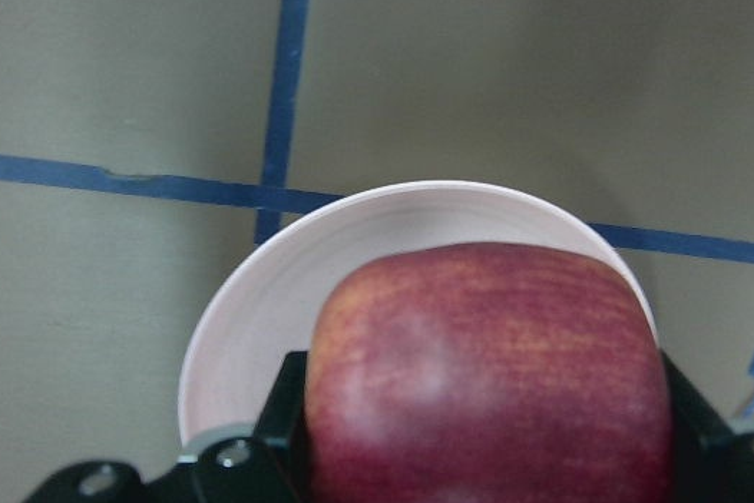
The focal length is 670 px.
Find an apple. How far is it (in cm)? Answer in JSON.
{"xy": [489, 420], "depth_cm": 11.1}
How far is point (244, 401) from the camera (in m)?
0.284
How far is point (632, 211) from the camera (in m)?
0.290
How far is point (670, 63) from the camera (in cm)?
27.0
